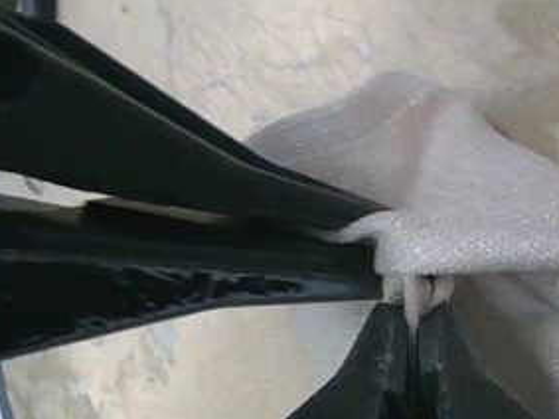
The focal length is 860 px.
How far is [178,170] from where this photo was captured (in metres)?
0.13

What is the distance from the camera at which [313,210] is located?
5.65 inches

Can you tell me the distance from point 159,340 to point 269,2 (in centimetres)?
12.8

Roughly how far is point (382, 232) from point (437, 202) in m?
0.01

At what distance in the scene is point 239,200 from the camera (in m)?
0.13

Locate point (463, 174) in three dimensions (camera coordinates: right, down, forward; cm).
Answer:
(3.5, -0.7, 15.9)

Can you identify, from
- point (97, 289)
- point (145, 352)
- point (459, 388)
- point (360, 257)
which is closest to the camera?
point (459, 388)

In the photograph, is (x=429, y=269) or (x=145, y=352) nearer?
(x=429, y=269)

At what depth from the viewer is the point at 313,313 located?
242 mm

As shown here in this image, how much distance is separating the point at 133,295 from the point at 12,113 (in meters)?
0.03

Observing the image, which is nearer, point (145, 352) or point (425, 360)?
point (425, 360)

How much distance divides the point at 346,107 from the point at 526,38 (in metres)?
0.04

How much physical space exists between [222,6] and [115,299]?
0.18 meters

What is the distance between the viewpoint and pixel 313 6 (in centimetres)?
24.4

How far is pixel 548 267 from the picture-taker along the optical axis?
13.4 cm

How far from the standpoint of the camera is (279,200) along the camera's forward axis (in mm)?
139

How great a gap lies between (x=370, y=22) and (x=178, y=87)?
10.1cm

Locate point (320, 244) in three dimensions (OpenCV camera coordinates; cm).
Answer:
(0.7, 0.6, 14.7)

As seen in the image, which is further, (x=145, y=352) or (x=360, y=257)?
(x=145, y=352)

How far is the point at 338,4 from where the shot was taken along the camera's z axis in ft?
0.77

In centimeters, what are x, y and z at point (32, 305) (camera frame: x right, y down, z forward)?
(-3.1, 1.2, 11.5)

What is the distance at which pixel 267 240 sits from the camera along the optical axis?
0.462 ft

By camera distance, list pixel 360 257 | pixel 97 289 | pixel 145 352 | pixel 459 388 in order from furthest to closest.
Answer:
pixel 145 352 > pixel 360 257 > pixel 97 289 > pixel 459 388
